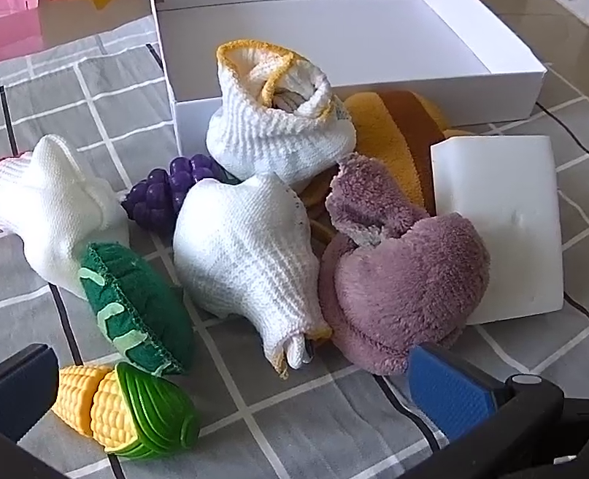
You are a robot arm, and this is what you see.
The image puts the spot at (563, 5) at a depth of 134 cm.
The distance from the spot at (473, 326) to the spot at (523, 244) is 6 cm.
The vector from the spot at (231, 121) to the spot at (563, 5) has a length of 146 cm.
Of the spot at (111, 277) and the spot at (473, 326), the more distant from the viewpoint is the spot at (473, 326).
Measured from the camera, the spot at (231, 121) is 31 cm away.
